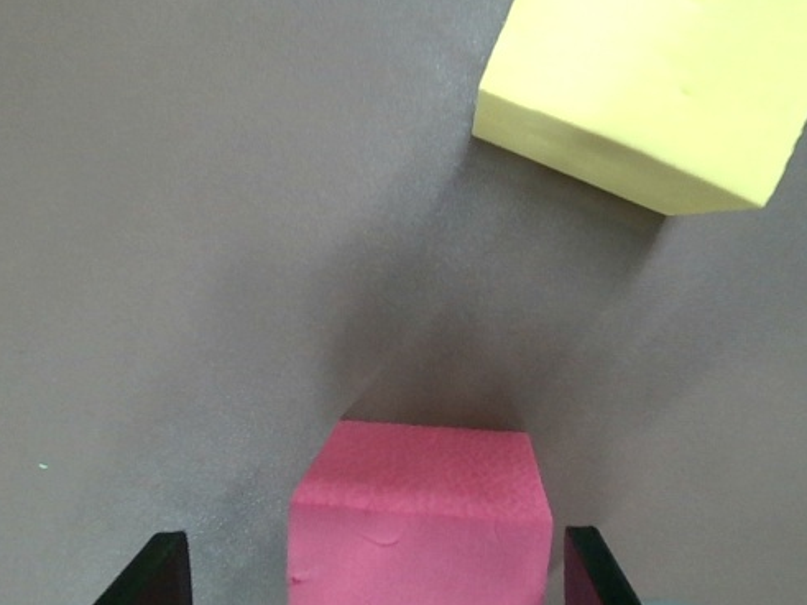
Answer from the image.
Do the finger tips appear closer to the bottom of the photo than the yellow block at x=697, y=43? Yes.
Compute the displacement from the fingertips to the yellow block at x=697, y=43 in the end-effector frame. 0.064 m right, 0.115 m up and 0.031 m back.
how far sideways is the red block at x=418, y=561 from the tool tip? 0.010 m right.
